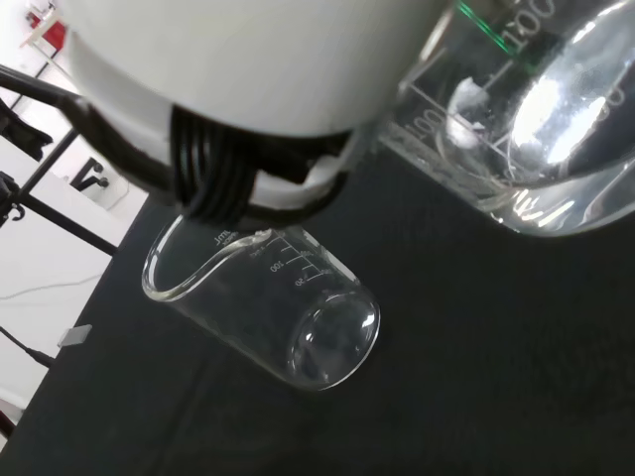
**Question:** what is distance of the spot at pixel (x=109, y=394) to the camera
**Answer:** about 17.1 inches

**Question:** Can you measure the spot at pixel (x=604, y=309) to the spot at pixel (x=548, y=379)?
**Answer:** about 1.3 inches

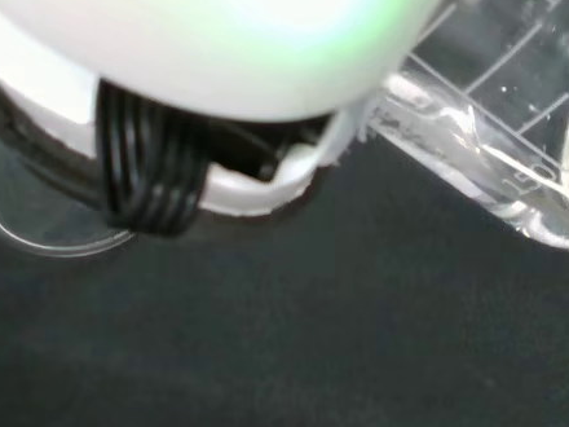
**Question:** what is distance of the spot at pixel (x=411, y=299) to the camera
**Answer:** about 9.7 inches

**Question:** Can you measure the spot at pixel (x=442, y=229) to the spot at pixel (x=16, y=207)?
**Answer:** about 5.3 inches

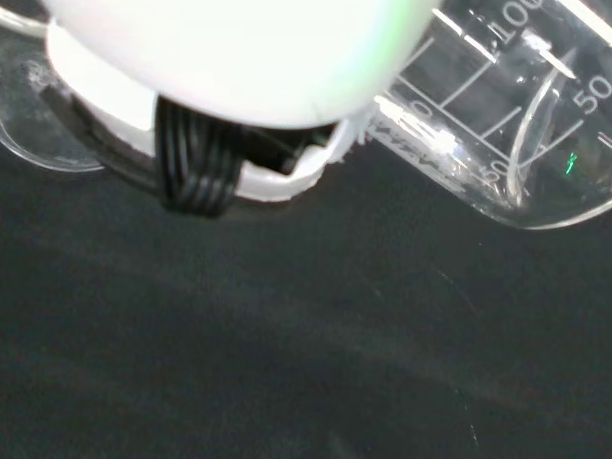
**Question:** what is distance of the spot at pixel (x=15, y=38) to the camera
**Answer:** about 9.1 inches

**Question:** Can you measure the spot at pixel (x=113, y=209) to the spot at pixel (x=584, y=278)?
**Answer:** about 8.9 inches

